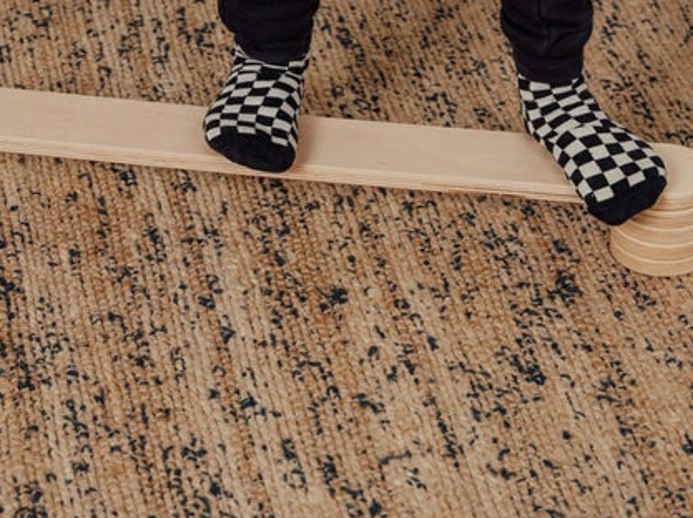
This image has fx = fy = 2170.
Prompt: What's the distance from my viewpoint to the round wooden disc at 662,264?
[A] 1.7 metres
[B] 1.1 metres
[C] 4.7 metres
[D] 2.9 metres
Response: [A] 1.7 metres

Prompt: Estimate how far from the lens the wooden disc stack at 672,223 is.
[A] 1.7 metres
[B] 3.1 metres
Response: [A] 1.7 metres

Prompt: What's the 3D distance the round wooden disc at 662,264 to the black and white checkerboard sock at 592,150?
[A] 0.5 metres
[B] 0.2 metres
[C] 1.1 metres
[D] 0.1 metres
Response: [D] 0.1 metres

